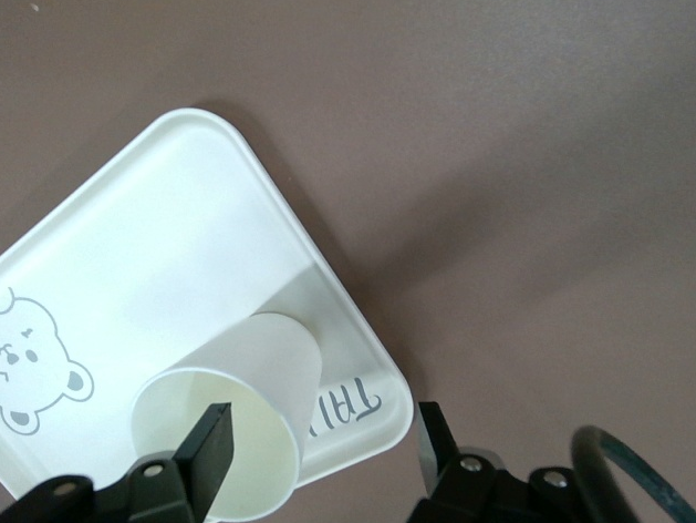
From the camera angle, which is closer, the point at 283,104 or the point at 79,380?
the point at 283,104

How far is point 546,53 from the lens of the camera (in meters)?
0.192

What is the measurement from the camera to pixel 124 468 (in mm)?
309

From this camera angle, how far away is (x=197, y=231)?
245mm

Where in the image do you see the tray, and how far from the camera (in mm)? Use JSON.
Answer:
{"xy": [162, 249], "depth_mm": 253}

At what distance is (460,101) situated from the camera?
20.4 cm

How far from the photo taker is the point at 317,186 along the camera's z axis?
228 mm

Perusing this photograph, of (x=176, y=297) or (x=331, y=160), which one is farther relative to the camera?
(x=176, y=297)

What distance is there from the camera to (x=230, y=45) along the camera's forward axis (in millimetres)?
217

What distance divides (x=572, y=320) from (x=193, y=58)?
241 millimetres

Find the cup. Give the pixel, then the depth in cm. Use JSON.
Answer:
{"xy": [243, 381], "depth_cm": 16.7}

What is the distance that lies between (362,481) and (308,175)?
7.67 inches

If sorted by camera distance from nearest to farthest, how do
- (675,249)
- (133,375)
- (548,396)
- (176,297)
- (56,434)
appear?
(675,249) → (548,396) → (176,297) → (133,375) → (56,434)

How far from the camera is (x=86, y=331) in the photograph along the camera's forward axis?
0.920ft

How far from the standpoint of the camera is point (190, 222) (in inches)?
9.60

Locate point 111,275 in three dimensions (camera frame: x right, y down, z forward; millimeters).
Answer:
(-146, 9, 264)

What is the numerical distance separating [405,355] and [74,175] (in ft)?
0.725

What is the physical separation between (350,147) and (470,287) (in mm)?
97

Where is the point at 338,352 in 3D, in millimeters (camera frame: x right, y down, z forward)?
(-6, 53, 249)
